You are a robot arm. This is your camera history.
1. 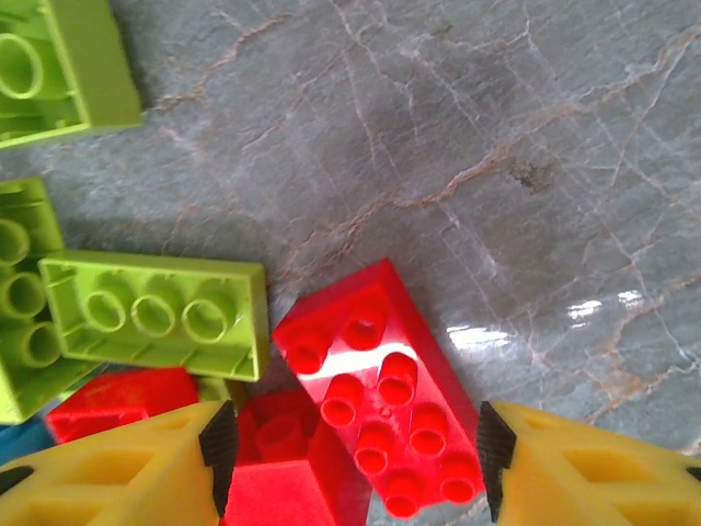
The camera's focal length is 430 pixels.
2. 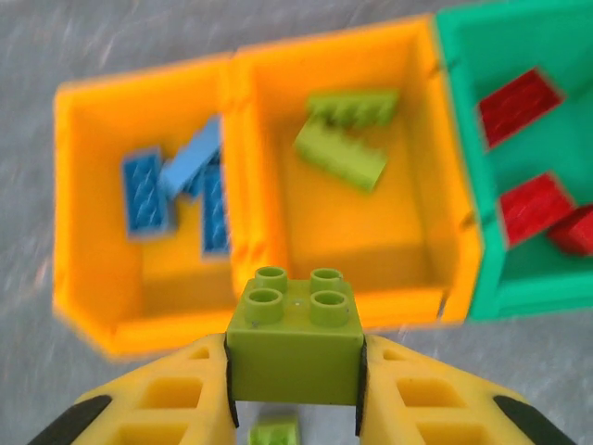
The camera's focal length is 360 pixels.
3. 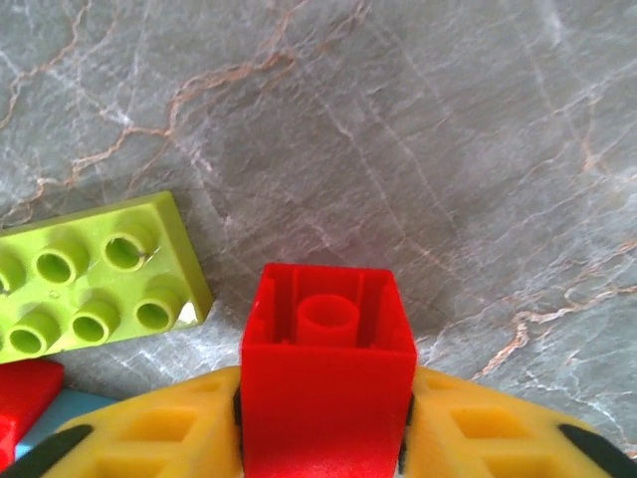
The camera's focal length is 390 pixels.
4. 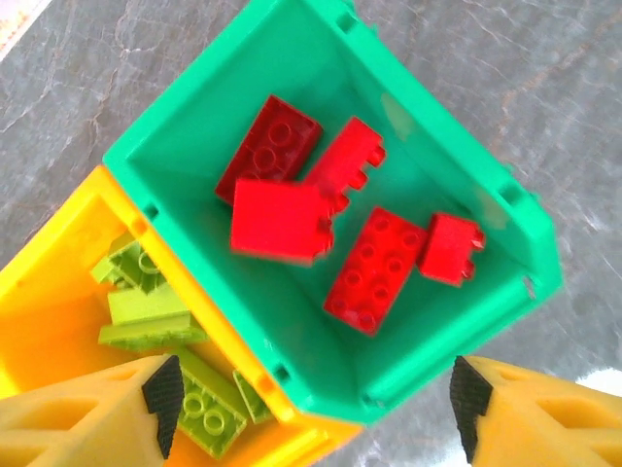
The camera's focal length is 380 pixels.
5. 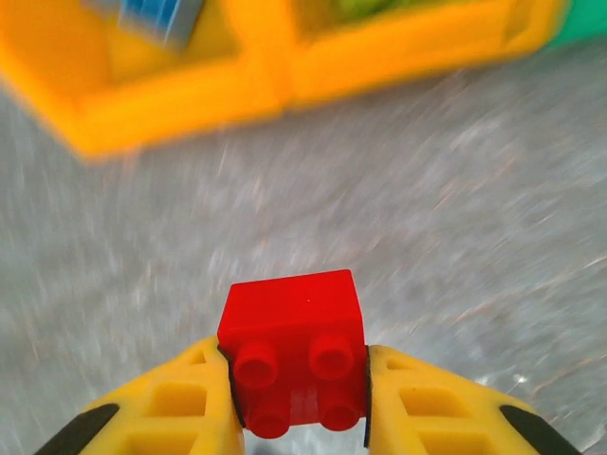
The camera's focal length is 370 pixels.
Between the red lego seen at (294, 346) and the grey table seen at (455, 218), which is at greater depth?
The grey table.
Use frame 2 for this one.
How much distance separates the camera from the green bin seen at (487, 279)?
7.8 in.
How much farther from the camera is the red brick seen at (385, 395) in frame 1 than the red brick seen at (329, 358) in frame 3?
1.3 in.
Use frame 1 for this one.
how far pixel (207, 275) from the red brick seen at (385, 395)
2.1 in.
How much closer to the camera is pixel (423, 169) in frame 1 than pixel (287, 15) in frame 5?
1.8 in.
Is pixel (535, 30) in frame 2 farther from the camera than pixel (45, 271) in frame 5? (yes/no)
No.
